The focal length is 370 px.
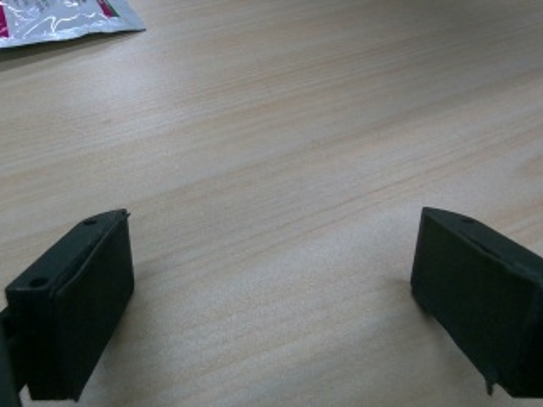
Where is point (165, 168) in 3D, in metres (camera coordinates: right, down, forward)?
(-0.037, -0.012, 0.126)

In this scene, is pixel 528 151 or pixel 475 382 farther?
pixel 528 151

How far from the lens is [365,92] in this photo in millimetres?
157

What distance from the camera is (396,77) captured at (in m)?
0.17

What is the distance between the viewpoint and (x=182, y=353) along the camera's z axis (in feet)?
0.30

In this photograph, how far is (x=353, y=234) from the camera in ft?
0.38

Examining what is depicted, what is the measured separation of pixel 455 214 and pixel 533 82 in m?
0.12

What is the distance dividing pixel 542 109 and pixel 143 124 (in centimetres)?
16.0

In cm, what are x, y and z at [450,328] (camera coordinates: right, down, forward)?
(3.8, 2.7, 8.1)

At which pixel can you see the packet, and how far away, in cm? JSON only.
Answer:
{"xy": [38, 21], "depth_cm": 16.4}

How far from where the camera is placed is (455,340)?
3.16 inches

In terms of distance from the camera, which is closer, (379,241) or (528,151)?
(379,241)

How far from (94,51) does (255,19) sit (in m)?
0.08

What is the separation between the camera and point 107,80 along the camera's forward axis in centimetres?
15.3

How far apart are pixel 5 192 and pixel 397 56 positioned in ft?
0.56

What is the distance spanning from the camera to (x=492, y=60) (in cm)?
17.7

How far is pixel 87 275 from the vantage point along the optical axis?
0.07 metres
